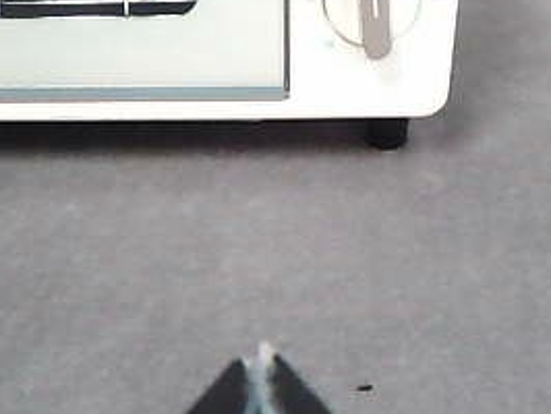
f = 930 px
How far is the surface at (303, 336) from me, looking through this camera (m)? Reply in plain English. Depth: 0.310 meters.
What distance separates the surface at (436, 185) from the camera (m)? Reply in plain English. The camera is 0.386 meters from the surface at (436, 185).
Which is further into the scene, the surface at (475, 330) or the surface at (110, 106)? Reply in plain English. That's the surface at (110, 106).
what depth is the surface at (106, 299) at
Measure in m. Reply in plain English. The camera is 0.325 meters from the surface at (106, 299).
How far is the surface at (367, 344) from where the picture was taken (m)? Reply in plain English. Somewhere near 0.306 meters.
